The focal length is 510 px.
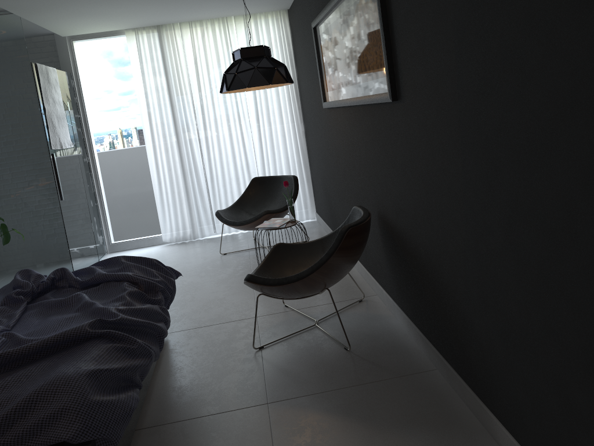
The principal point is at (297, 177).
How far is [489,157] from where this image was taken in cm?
170

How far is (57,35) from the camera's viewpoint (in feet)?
18.6

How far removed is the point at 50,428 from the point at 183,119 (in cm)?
445

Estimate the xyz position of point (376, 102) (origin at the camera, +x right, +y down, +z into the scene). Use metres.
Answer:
(0.43, -0.41, 2.79)

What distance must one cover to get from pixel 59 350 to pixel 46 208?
2943mm

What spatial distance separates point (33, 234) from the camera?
4.74m

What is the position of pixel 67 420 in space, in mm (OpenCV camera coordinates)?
(-792, 839, 1768)

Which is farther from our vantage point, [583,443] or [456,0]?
[456,0]

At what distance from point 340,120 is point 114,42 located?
322 cm

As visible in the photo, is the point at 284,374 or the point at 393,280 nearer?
the point at 284,374

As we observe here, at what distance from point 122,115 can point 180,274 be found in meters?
3.19

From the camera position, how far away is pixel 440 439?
6.68ft

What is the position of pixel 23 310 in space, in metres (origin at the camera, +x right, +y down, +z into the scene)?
(-1.43, 0.70, 2.68)

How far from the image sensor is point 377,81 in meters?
2.81

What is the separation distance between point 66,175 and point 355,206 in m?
3.17

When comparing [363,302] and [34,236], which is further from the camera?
[34,236]

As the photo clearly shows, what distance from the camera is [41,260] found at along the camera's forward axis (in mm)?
4778

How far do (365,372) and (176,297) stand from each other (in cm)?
204

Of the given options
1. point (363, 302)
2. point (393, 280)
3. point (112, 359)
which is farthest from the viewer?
point (363, 302)

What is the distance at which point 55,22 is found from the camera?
15.9 ft

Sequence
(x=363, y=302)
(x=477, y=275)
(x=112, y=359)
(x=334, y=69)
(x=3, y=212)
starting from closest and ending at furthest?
(x=477, y=275), (x=112, y=359), (x=363, y=302), (x=334, y=69), (x=3, y=212)

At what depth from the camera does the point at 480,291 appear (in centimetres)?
193

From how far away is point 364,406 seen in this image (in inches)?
91.6
